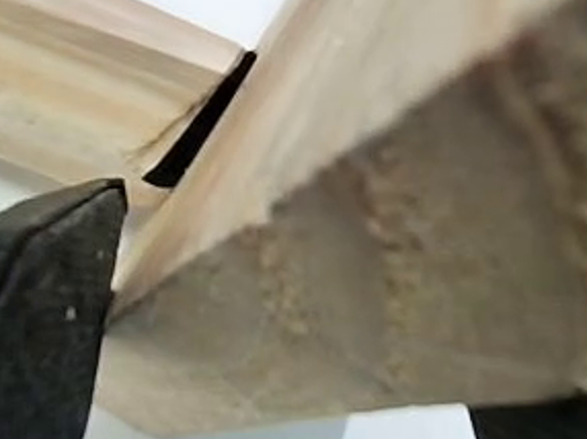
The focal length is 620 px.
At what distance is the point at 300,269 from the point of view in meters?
0.062

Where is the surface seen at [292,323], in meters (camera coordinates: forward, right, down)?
(0.069, 0.000, 0.011)

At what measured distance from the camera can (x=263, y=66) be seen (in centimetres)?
10.7

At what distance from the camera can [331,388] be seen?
7.5cm

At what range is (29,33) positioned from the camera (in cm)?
12.4

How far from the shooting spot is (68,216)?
0.241ft

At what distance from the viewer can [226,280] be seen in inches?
2.84

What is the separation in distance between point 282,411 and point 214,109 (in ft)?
0.235

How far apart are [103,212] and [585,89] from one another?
0.061 metres

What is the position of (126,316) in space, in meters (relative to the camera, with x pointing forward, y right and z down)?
(0.085, -0.022, 0.013)

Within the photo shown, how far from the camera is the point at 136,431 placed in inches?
4.78

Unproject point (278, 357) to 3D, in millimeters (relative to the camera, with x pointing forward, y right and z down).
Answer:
(74, -2, 16)

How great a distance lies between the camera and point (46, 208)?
0.244 feet

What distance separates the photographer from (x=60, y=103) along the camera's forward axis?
120 mm
